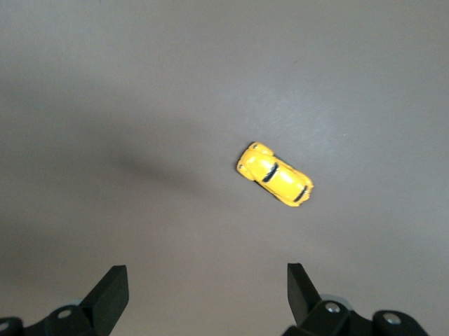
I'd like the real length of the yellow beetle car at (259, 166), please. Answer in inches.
4.0in
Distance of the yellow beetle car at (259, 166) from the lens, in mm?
335mm
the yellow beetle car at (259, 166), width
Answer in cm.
4.0cm
